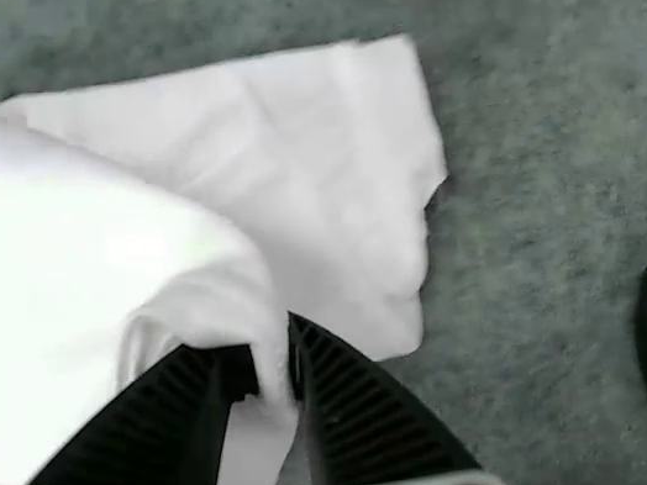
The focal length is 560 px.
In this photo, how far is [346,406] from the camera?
0.318 feet

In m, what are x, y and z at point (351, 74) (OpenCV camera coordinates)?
(0.010, -0.063, 0.210)

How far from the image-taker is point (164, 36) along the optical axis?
0.646ft

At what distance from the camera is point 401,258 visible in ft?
0.68

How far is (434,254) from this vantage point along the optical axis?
0.23m

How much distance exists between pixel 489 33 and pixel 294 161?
3.55 inches

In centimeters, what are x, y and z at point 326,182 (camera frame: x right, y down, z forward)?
(0.1, -2.2, 20.8)

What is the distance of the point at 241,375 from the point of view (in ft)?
0.38

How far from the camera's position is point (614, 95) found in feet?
0.76

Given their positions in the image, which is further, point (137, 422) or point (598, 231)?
point (598, 231)

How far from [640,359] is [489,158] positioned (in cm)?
10.5

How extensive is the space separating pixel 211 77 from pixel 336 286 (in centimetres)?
8.8

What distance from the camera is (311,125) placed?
0.21 metres

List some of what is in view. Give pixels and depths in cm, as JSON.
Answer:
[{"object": "white shirt", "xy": [315, 156], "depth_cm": 20.9}]

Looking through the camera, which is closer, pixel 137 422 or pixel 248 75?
pixel 137 422

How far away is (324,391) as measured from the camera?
0.10m

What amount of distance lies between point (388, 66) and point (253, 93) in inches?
2.05
